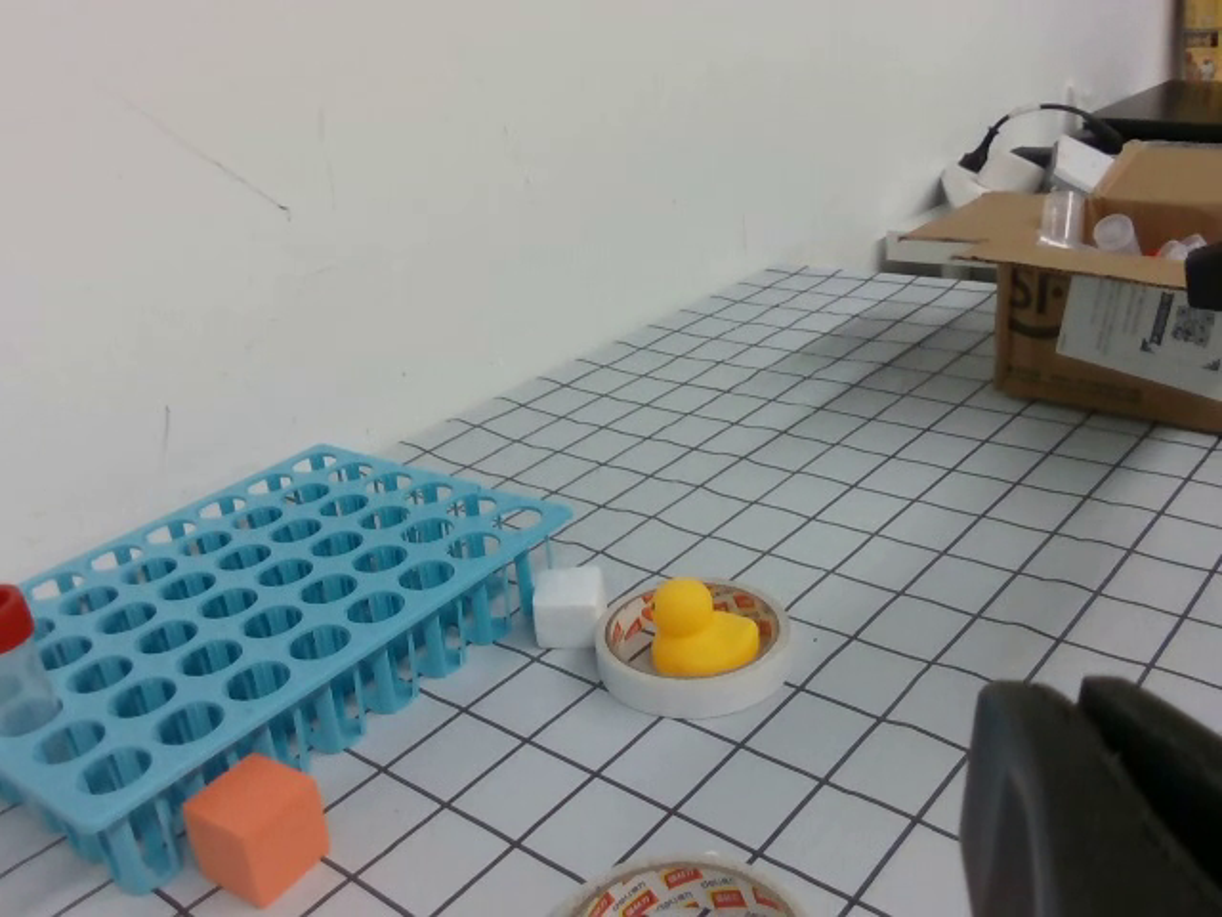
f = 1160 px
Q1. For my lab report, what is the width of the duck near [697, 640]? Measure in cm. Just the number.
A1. 4.7

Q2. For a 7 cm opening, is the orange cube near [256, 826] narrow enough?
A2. yep

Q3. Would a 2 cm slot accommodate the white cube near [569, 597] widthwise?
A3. nope

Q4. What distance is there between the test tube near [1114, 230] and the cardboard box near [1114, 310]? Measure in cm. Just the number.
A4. 13.4

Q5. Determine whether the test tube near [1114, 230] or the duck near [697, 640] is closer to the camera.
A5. duck

